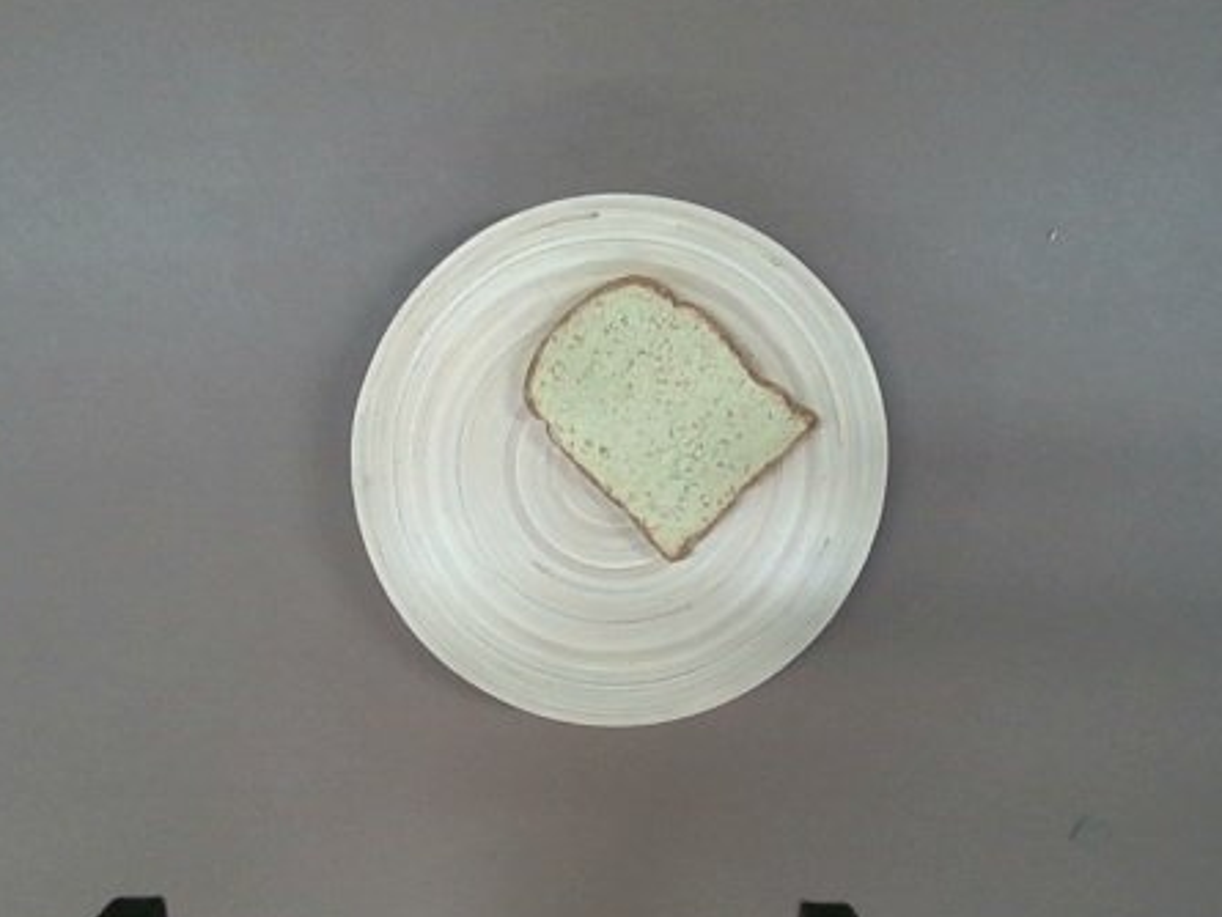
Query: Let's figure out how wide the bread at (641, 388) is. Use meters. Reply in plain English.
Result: Close to 0.141 metres.
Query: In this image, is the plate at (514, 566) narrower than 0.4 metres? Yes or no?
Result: Yes
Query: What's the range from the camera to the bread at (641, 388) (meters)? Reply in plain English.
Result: 0.596 metres.
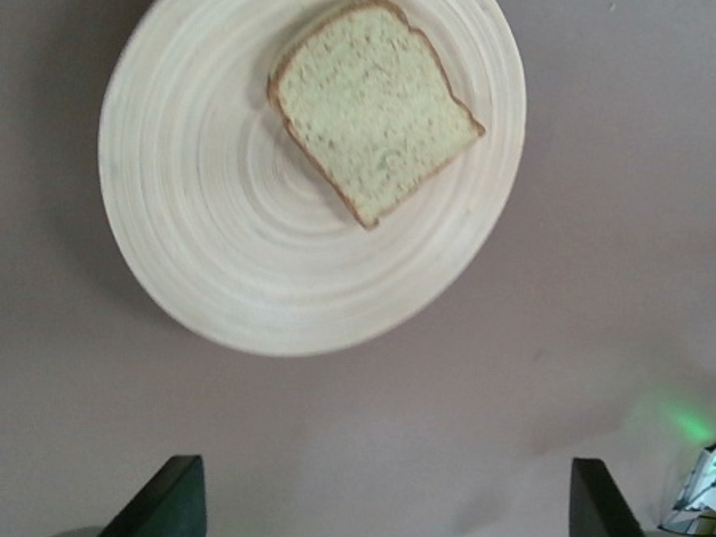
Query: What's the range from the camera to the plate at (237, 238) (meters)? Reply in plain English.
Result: 0.428 metres.
